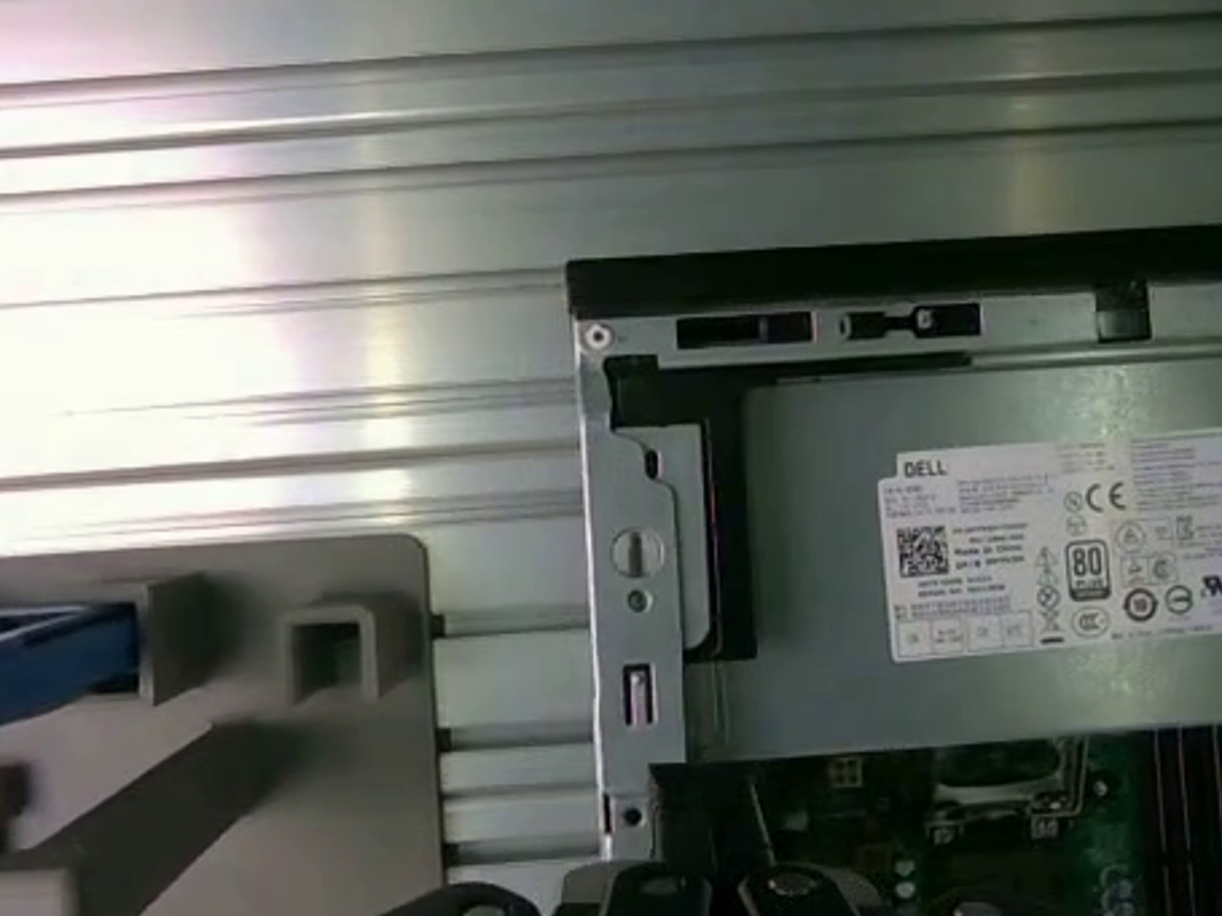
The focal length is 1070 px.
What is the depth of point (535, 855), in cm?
36.9
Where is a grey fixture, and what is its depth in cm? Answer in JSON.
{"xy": [275, 828], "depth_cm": 36.2}
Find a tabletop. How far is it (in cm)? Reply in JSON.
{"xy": [570, 76], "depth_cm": 38.2}
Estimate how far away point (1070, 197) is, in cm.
38.4
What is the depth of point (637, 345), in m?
0.21
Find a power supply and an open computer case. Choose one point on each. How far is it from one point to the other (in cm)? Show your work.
Power supply: at (1027, 560), depth ≈ 21.7 cm
Open computer case: at (624, 560), depth ≈ 20.2 cm
Gap in the image plane ≈ 8.3 cm
Depth gap = 21.7 - 20.2 = 1.5 cm
Distance = sqrt(gap in the image plane^2 + depth gap^2) = sqrt(8.3^2 + 1.5^2) = 8.4 cm
